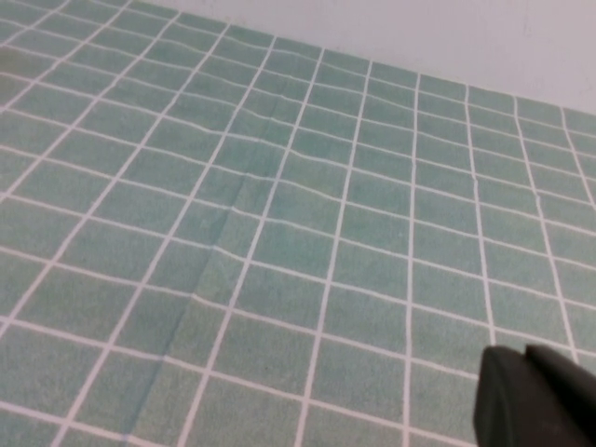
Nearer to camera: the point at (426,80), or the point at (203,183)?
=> The point at (203,183).
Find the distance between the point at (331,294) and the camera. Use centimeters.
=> ~29.3 centimeters.
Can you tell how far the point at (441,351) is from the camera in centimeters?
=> ~28.1 centimeters.
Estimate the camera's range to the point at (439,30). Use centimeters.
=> ~47.8 centimeters.
